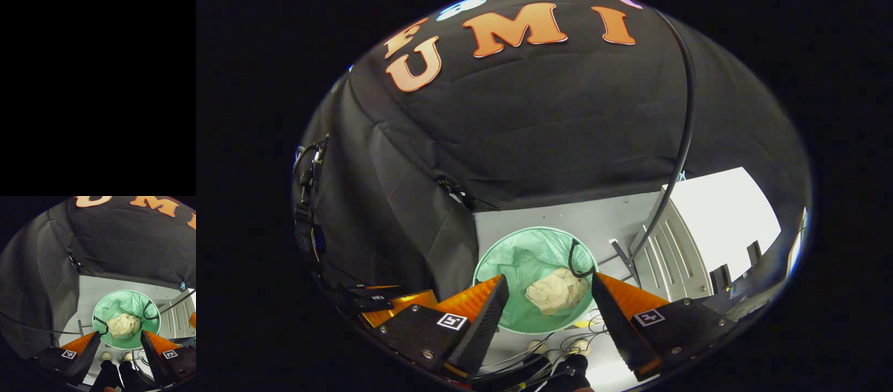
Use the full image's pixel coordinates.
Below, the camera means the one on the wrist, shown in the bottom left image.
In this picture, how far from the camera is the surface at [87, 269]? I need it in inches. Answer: 42.8 in
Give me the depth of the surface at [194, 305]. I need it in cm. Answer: 27.3 cm
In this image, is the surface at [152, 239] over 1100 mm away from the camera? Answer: no
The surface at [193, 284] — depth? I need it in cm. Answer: 66.7 cm
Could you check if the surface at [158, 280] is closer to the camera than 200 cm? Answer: yes
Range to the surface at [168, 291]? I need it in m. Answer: 0.981 m
